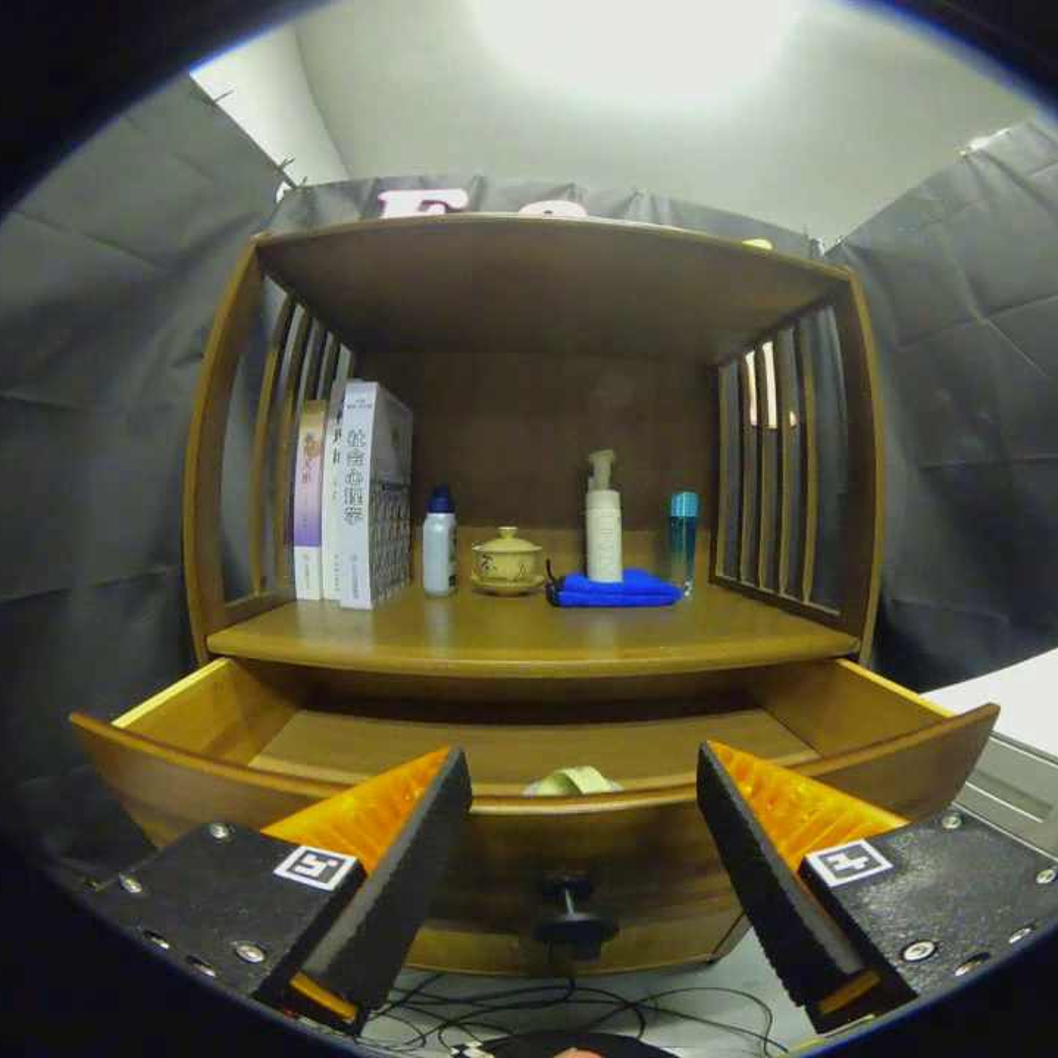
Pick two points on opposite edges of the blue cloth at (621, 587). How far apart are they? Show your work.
True span ≈ 13.6 cm
Endpoints: (553, 587), (679, 587)
Apparent span = 679 - 553 = 126 px
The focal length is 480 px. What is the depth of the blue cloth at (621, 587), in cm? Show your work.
Depth = focal length · true span / apparent span = 480 · 13.6 / 126 = 51.8 cm
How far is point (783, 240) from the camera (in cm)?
116.7
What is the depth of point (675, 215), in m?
1.108
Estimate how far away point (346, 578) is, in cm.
42.9
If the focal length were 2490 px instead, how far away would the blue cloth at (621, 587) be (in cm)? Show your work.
Depth = focal length · true span / apparent span = 2490 · 13.6 / 126 = 268.8 cm
